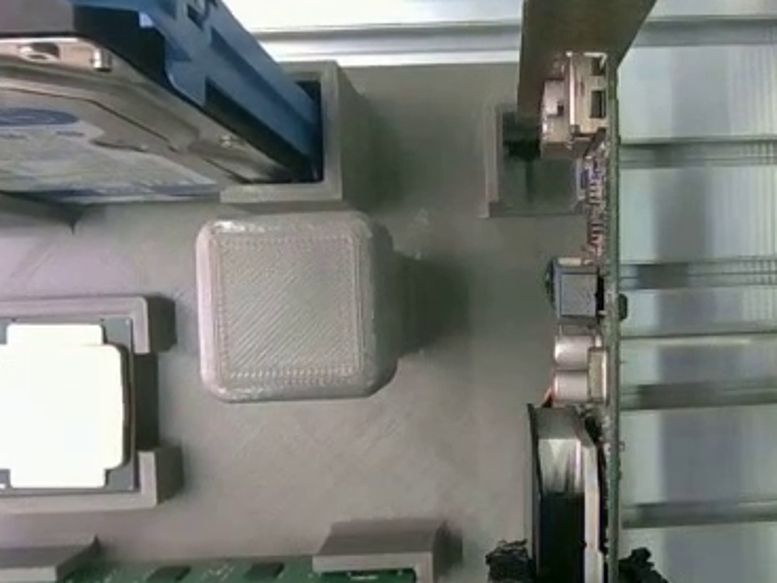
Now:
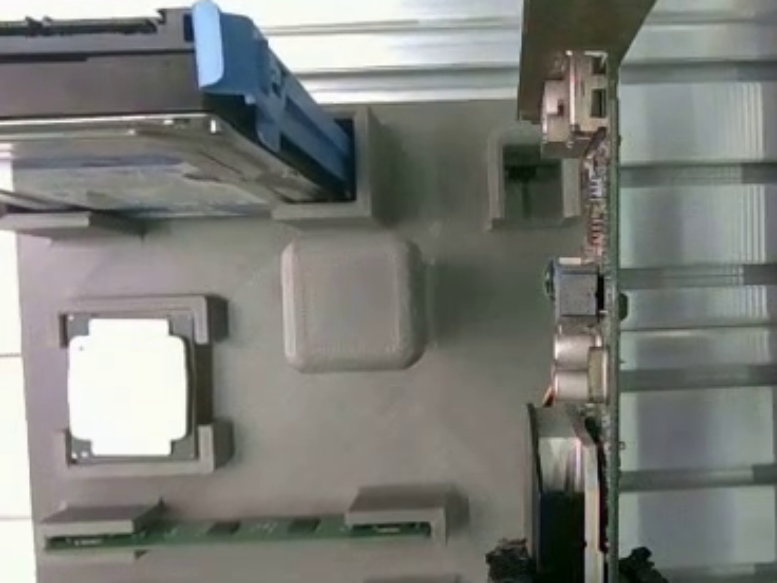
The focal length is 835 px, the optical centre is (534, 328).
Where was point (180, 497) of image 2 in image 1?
[117, 536]
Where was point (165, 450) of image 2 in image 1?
[98, 481]
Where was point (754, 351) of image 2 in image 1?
out of view
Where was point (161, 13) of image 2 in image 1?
out of view
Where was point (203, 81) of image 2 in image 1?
out of view
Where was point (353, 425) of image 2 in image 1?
[325, 450]
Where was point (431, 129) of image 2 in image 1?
[417, 99]
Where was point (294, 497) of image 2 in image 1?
[255, 535]
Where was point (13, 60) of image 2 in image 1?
out of view
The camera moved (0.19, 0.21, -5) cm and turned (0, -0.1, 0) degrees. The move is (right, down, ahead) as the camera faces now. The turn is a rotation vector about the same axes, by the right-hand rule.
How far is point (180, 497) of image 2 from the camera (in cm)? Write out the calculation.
Match in image 1: (117, 536)
Lens distortion: small
Corrected for the turn = (117, 536) rotated by (0, 0.1, 0) degrees = (119, 536)
Parallax in x = 119 − 180 = -61 px
Pixels from centre = 119 − 534 = -415 px
Depth = (focal length × move right − pixels from centre × move ahead) / parallax = (835 × 0.19 − (-415) × (-5)) / (-61) = (158.65 − 2075) / (-61) = -1916.35 / (-61) = 31.4 cm
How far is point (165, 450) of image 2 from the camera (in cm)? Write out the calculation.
Match in image 1: (98, 481)
Lens distortion: small
Corrected for the turn = (98, 481) rotated by (0, 0.1, 0) degrees = (100, 481)
Parallax in x = 100 − 165 = -65 px
Pixels from centre = 100 − 534 = -434 px
Depth = (focal length × move right − pixels from centre × move ahead) / parallax = (835 × 0.19 − (-434) × (-5)) / (-65) = (158.65 − 2170) / (-65) = -2011.35 / (-65) = 30.9 cm
